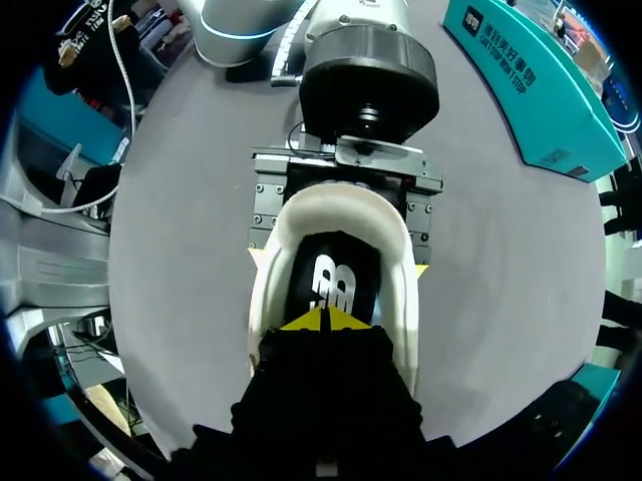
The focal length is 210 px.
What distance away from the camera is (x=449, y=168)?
184 mm

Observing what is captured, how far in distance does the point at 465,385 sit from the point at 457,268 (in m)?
0.135

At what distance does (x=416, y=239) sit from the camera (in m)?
0.139

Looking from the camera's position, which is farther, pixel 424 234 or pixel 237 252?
pixel 237 252

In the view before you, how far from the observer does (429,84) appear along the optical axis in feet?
0.205

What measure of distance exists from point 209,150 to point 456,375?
36.8 centimetres

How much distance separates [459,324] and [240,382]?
224 millimetres

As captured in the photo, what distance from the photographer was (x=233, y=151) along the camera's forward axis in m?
0.207

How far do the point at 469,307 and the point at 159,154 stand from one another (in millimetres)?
422

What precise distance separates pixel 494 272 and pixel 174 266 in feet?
1.111

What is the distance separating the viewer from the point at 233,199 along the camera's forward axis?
19.6 centimetres

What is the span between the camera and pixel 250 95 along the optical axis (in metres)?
0.222

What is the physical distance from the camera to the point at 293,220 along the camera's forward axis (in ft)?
0.280

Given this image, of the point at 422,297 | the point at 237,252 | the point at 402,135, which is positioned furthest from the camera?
the point at 237,252

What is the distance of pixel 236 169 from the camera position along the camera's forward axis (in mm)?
202

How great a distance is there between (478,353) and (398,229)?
0.192m

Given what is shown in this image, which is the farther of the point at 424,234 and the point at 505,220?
the point at 505,220

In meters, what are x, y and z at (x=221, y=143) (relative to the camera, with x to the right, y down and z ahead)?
(-0.121, -0.101, 0.211)

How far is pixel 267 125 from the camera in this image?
0.687 feet

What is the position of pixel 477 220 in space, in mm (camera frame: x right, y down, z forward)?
(152, -10, 173)

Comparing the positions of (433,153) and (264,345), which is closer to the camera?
(264,345)

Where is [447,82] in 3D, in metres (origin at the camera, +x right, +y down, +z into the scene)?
(0.170, -0.206, 0.205)

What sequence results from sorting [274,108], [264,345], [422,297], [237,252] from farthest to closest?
[274,108]
[237,252]
[422,297]
[264,345]
